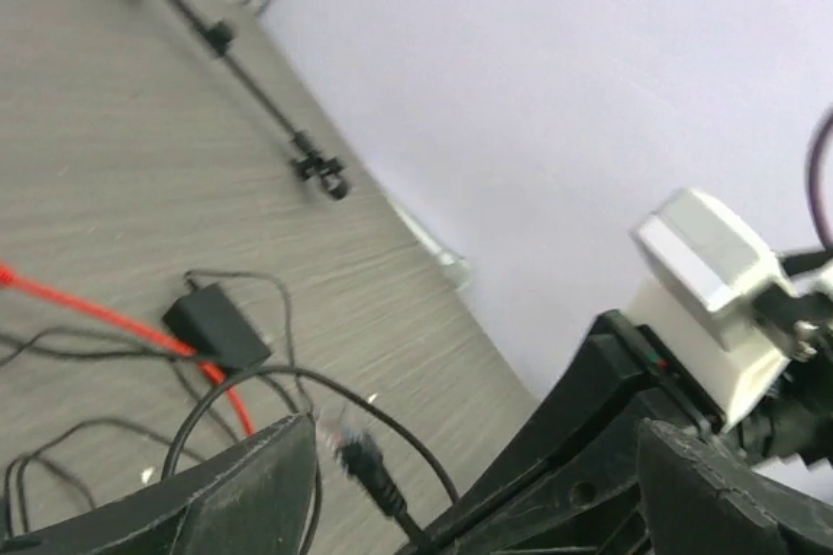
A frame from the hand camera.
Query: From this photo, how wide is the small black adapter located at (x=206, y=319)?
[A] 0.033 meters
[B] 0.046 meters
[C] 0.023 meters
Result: B
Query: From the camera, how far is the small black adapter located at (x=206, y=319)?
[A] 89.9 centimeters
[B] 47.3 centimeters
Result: B
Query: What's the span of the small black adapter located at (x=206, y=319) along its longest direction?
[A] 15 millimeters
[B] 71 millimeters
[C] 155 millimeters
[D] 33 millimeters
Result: B
